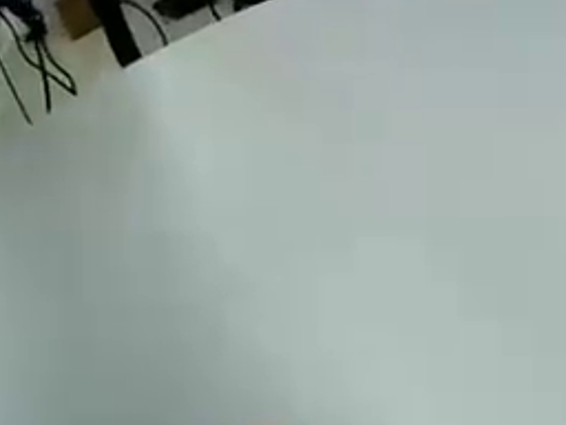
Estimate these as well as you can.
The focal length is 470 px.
Which object lies further away from the lens, the spot at (348, 54) or the spot at (447, 326)? The spot at (348, 54).
depth from camera for the spot at (379, 9) 13.3 inches.
Estimate depth: the spot at (189, 341). 6.6 inches.
Which sits further from the lens, the spot at (383, 311) or the spot at (244, 71)? The spot at (244, 71).
